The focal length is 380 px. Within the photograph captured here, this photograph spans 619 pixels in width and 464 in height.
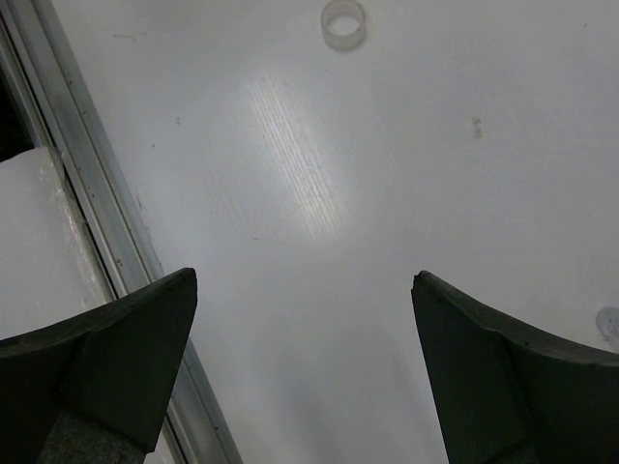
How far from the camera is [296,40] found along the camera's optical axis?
439mm

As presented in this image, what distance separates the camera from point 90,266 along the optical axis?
42.0cm

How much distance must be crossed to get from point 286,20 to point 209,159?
187 millimetres

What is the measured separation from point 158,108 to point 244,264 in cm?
20.8

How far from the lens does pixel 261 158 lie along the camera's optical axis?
427 millimetres

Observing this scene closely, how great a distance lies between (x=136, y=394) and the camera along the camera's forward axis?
10.1 cm

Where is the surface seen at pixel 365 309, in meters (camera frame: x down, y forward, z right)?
(0.086, 0.406, 0.050)

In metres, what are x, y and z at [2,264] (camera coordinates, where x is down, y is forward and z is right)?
(0.040, 0.423, -0.356)

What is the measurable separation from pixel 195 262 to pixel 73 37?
0.31 metres

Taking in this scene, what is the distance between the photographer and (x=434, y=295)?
0.12 meters

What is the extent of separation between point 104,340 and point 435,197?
1.242ft

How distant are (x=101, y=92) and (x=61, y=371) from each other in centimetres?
46.5

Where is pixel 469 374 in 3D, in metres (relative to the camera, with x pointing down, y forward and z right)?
(0.036, 0.093, 0.037)

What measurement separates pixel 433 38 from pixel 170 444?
53.6cm

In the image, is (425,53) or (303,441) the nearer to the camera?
(303,441)

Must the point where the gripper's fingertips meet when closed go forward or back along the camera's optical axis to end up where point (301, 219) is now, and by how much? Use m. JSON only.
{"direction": "forward", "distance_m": 0.269}

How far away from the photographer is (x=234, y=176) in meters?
0.43

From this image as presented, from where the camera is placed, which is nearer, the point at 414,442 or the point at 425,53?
the point at 414,442

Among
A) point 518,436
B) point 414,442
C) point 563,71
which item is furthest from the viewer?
point 563,71

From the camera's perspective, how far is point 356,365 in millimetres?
401

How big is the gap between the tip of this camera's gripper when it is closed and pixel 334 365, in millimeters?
283

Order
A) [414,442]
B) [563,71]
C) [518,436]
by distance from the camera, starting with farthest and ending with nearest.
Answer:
[563,71]
[414,442]
[518,436]

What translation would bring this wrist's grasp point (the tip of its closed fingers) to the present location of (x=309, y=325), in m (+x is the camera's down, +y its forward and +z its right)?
(0.084, 0.258, -0.004)

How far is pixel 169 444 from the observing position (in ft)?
1.31

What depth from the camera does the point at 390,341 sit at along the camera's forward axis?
402 mm

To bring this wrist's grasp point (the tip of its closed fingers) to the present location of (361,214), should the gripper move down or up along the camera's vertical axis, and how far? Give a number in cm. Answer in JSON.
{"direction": "up", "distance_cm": 3.6}

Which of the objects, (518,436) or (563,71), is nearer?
(518,436)
